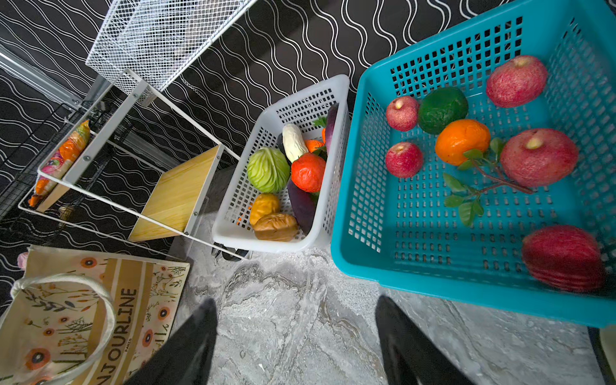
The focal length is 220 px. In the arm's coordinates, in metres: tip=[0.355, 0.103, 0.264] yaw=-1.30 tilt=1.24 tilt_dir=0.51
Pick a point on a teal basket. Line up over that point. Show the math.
Teal basket: at (403, 242)
Where the gripper would land: (414, 350)
Error right in the picture ≈ 0.026 m (measured parallel to the ground, though from here the point appears left of the landing spot)
Error up in the picture ≈ 0.121 m
Picture right, in the arm's axes = (cos(yaw), sin(yaw)) = (cos(-1.30), sin(-1.30)) = (0.267, -0.964)
Picture up, in the arm's axes = (-sin(yaw), cos(yaw)) = (0.964, 0.267)
Move = error right × picture right + error up × picture up = 0.026 × (0.267, -0.964) + 0.121 × (0.964, 0.267) = (0.124, 0.007) m
Target = tip + move = (0.355, 0.103) + (0.124, 0.007) = (0.479, 0.110) m
Distance to move = √(0.124² + 0.007²) = 0.124 m
Already lined up (within 0.02 m)? 0.124 ≥ 0.02, so no
